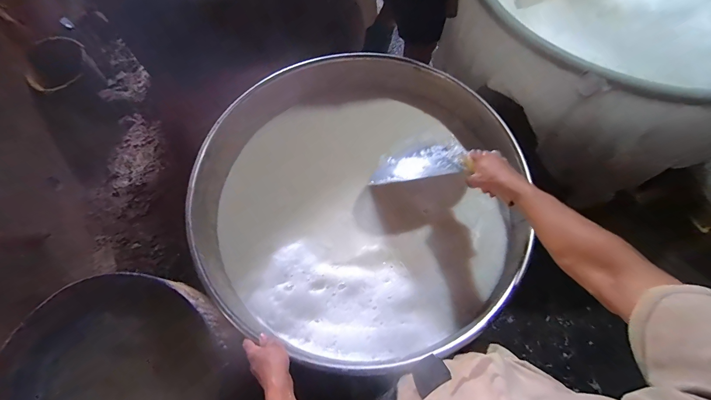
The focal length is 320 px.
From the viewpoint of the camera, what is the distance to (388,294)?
73.2 centimetres

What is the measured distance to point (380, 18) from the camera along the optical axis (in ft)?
4.19

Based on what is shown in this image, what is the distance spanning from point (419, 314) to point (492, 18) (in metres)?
0.72

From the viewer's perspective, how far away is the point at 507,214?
2.545 ft

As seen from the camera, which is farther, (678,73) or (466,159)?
(678,73)

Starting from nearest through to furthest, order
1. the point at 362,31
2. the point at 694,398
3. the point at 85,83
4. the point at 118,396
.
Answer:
the point at 694,398, the point at 118,396, the point at 362,31, the point at 85,83

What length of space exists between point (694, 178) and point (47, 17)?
330.7 cm

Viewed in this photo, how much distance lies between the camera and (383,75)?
89.1cm

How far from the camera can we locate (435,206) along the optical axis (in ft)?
2.63

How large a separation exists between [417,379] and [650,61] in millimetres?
1122

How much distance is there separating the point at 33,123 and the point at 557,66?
6.761 ft

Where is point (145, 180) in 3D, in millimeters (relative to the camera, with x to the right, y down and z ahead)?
(-1100, -104, 1650)

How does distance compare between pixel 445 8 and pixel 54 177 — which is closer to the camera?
pixel 445 8

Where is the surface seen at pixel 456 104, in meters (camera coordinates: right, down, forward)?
(0.276, -0.259, 0.858)

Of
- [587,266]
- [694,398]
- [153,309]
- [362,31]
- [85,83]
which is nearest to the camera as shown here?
[694,398]

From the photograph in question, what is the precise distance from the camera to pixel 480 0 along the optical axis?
77.3 centimetres

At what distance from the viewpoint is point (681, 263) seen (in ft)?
3.87

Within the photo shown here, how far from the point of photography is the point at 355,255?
78.1cm

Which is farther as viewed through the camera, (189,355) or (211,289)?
(189,355)

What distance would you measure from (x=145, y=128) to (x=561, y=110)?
1.93 meters

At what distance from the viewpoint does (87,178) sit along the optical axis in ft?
5.04

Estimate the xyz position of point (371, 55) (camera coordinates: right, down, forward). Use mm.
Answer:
(44, -408, 889)

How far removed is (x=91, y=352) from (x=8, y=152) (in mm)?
1059
